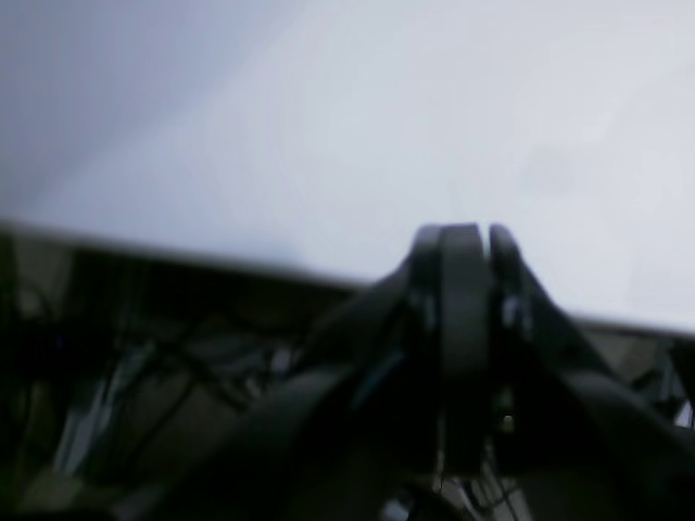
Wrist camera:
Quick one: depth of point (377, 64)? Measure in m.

0.178 metres

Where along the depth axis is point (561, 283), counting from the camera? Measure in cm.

15.7 centimetres

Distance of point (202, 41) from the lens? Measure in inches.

7.6 inches

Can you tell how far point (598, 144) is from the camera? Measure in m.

0.159 metres

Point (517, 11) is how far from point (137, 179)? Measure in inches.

4.9 inches

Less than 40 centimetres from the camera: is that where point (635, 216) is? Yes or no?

Yes

